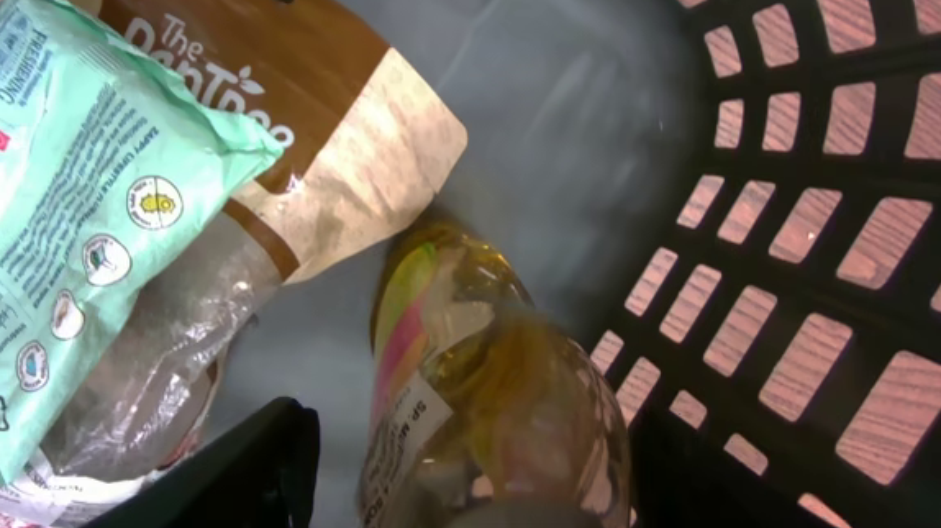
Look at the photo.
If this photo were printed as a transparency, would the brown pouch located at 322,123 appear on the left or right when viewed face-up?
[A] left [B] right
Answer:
[A] left
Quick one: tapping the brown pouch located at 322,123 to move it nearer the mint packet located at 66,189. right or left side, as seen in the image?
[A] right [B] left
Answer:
[A] right
